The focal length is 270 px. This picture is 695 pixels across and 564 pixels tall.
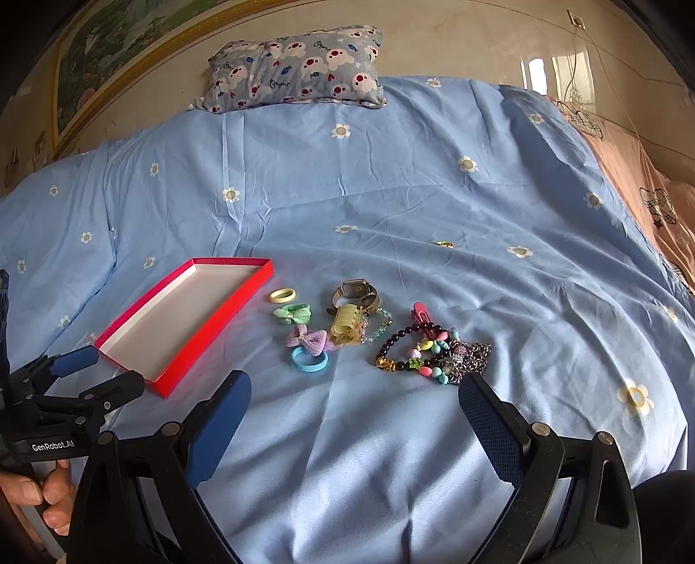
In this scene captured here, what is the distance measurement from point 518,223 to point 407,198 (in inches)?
10.01

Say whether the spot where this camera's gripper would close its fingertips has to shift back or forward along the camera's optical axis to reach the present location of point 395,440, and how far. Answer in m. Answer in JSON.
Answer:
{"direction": "forward", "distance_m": 0.035}

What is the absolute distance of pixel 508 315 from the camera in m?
0.259

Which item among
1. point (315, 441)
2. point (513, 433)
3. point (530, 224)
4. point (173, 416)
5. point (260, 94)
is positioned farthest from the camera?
point (260, 94)

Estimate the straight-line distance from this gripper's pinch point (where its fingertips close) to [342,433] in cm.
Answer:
7.7

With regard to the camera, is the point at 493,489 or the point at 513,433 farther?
the point at 493,489

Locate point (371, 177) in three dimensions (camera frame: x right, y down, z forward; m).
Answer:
(0.043, -0.282, 0.582)

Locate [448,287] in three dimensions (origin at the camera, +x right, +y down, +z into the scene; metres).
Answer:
(0.117, -0.013, 0.316)

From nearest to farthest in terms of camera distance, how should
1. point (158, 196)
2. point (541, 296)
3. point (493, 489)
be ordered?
point (493, 489) → point (541, 296) → point (158, 196)

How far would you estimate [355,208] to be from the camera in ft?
1.872

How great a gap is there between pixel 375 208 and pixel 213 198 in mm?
416

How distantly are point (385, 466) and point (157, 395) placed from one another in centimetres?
26.0

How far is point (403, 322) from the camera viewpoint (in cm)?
28.9

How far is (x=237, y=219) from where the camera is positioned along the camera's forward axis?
0.603 meters

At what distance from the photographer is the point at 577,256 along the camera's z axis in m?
0.371

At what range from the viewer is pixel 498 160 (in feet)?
1.731

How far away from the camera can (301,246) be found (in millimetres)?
490

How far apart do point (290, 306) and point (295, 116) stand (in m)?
0.550

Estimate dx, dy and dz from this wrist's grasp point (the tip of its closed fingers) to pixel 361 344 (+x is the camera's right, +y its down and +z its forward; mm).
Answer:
(7, 11, 141)

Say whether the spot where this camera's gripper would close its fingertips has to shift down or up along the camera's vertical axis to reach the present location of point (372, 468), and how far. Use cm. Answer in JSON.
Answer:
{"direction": "down", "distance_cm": 7.5}

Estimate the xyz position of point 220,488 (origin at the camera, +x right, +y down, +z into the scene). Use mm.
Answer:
(-97, 139, 140)

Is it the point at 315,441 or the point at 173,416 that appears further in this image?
the point at 173,416

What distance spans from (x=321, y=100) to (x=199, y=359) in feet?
2.224

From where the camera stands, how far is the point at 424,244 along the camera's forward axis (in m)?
0.410

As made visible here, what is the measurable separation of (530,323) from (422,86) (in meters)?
0.687

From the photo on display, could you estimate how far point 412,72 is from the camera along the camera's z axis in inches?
22.27

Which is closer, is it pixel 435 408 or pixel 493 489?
pixel 493 489
